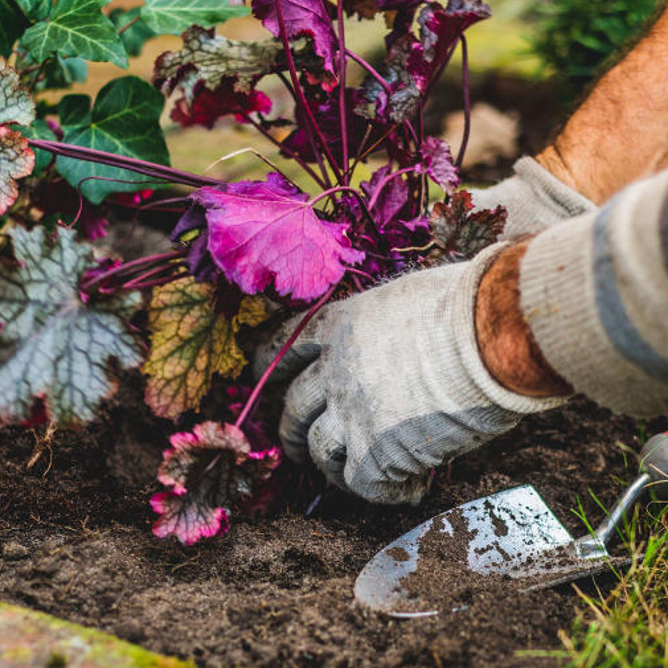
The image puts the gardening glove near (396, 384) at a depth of 68.4cm.
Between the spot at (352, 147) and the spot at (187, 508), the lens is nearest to the spot at (187, 508).
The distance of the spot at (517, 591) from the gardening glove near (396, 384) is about 11.8cm.
